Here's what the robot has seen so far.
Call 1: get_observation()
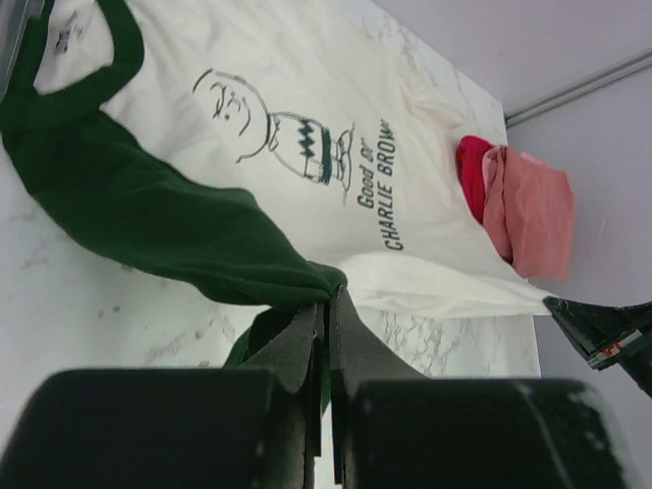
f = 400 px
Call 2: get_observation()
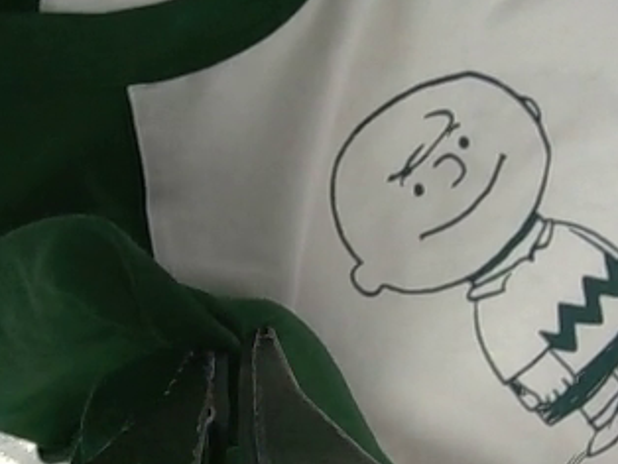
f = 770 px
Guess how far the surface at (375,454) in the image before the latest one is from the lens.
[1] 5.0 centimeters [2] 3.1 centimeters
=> 2
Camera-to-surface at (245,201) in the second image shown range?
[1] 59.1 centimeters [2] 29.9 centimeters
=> 2
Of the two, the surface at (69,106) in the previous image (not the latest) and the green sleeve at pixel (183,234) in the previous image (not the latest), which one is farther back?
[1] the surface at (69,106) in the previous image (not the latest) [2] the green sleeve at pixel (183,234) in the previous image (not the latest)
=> 1
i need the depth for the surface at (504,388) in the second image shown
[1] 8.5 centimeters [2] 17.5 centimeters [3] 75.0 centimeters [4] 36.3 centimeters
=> 4
